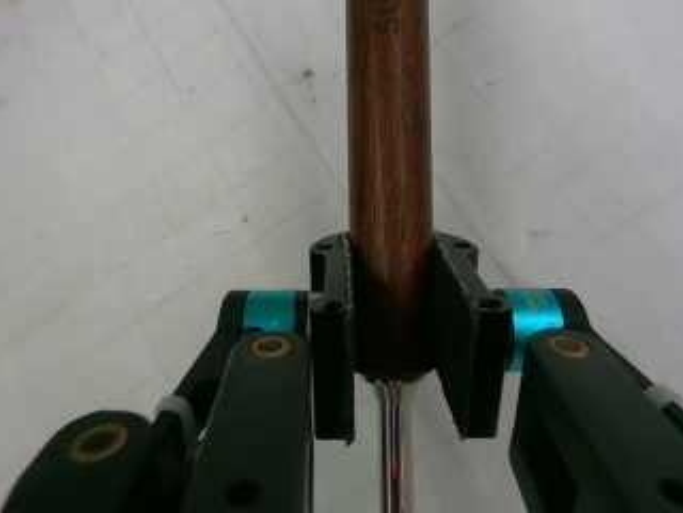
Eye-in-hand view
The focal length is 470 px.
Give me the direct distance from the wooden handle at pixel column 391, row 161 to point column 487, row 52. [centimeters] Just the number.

7.4

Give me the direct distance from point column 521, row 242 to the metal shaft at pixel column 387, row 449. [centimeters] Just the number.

6.6

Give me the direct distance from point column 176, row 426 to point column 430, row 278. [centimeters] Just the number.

5.3

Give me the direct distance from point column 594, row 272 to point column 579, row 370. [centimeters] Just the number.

6.7

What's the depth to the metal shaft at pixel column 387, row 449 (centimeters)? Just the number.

9.5

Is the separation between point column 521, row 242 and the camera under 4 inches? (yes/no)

no

